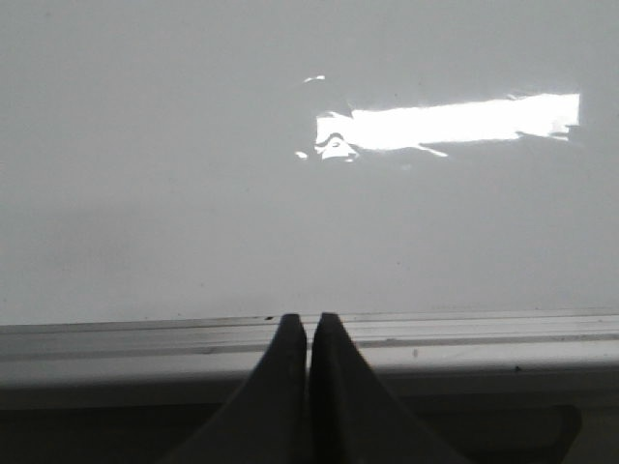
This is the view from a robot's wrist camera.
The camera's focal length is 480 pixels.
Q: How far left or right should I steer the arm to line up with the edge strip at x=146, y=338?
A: Left 0.053 m
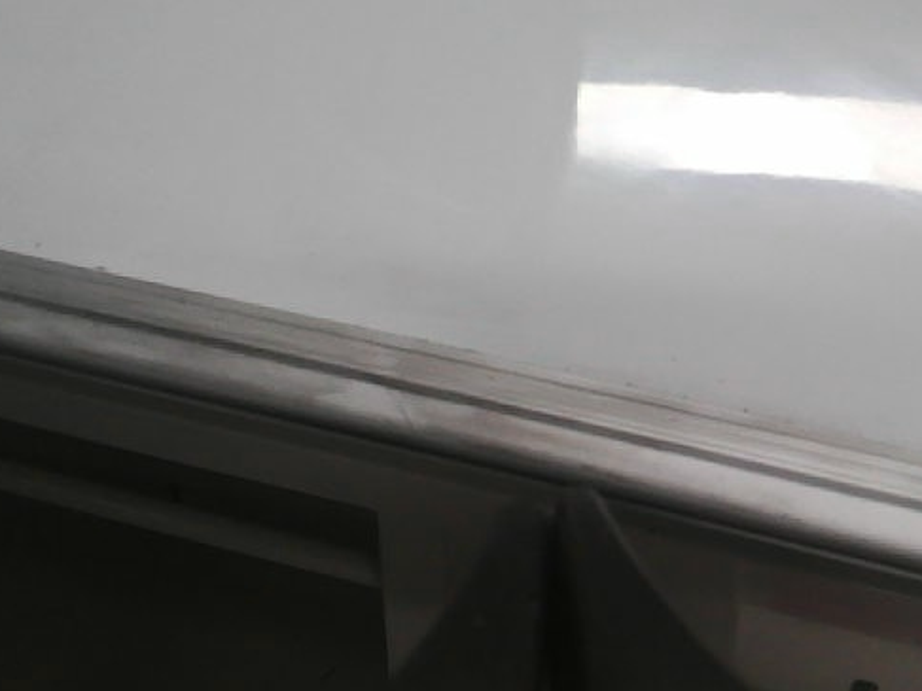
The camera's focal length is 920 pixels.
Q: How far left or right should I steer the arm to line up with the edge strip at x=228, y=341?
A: Left 0.066 m
